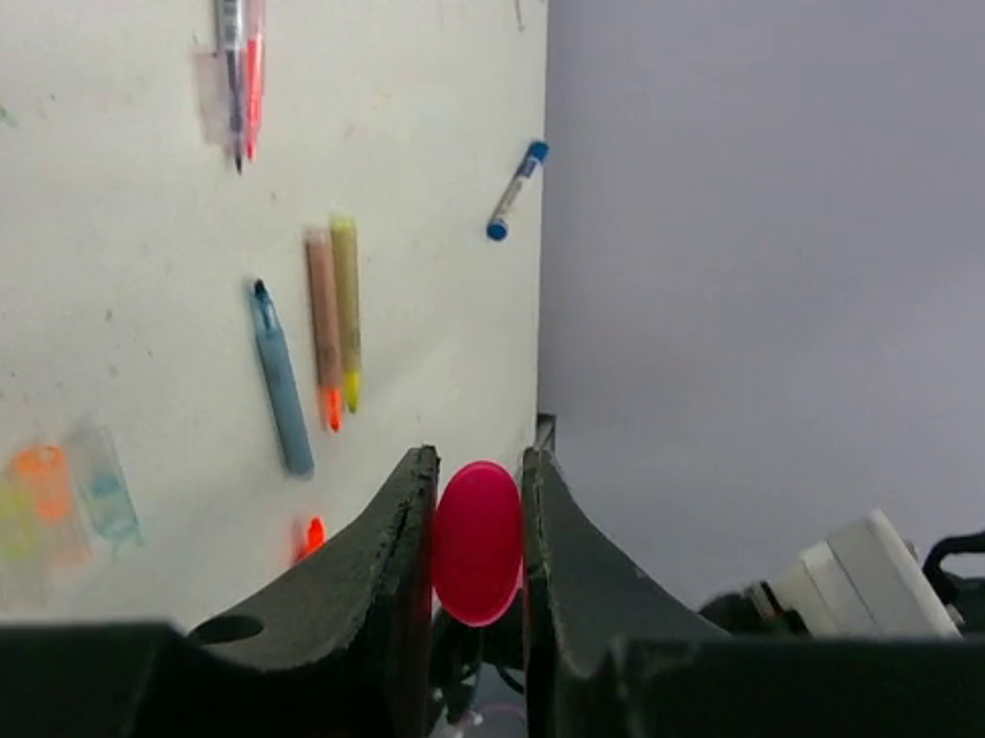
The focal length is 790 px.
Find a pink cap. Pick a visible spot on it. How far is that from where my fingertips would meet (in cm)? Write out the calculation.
Where the fingertips would meet: pixel (493, 457), depth ≈ 14.8 cm
Pink cap: pixel (477, 513), depth ≈ 13.0 cm
Forward = object depth - fingertip depth = 13.0 - 14.8 = -1.8 cm
Right of the fingertips ≈ -0.2 cm
Down from the fingertips ≈ 0.6 cm
Total distance = √(forward² + right² + down²) = √((-1.8)² + (-0.2)² + 0.6²) = 1.9 cm
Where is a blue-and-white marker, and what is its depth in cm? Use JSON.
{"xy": [536, 153], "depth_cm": 71.4}
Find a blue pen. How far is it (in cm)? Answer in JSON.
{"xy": [270, 341], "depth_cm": 34.0}
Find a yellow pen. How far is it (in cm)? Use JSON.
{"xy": [343, 224], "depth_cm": 39.2}
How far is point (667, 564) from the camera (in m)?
0.919
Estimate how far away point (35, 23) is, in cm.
22.0
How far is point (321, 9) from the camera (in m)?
0.359
